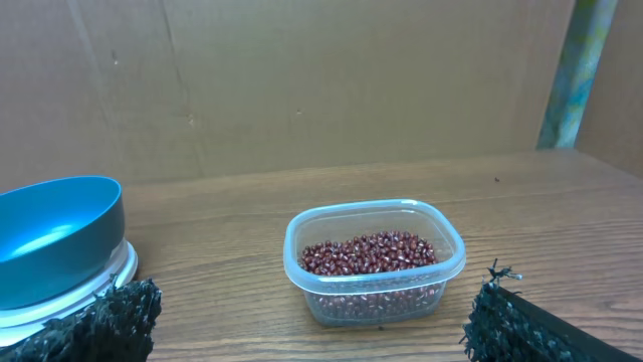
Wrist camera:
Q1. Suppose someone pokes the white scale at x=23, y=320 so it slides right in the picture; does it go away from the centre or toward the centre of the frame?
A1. toward the centre

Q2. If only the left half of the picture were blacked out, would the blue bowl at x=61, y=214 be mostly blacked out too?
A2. yes

